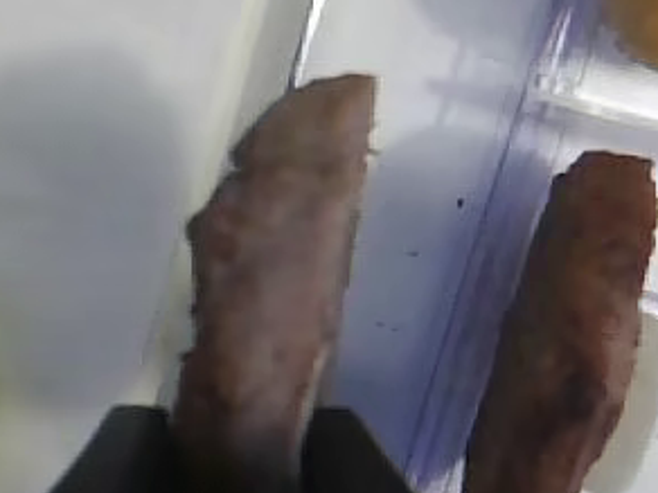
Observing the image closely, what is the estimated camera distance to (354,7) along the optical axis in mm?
271

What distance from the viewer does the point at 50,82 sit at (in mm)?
278

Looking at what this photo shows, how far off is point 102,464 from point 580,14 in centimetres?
20.0

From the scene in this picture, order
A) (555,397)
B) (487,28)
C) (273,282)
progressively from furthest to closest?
(487,28)
(555,397)
(273,282)

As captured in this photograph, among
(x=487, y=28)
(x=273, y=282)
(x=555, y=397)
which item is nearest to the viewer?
(x=273, y=282)

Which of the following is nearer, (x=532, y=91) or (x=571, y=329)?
(x=571, y=329)

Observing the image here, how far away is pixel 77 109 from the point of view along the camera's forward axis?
0.914 feet

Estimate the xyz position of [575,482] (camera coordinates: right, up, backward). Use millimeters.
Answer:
(42, -40, -192)

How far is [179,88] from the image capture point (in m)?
0.276

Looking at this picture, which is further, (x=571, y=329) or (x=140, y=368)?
(x=140, y=368)

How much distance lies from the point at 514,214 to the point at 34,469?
14.3 centimetres

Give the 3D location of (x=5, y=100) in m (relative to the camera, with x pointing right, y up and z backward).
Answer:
(-0.084, 0.038, -0.280)

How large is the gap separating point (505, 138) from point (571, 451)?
10.3 cm

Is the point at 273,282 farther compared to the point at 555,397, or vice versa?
the point at 555,397

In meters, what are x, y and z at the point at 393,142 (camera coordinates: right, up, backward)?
(0.016, 0.026, -0.275)

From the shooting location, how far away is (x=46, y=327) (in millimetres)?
288

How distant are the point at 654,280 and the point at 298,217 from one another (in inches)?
7.20

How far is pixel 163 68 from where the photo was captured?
0.903ft

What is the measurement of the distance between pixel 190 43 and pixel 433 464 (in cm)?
12.4

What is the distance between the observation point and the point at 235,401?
0.108 metres

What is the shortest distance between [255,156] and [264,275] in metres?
0.013

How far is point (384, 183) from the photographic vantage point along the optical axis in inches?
10.90

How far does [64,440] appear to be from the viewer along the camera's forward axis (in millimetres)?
291
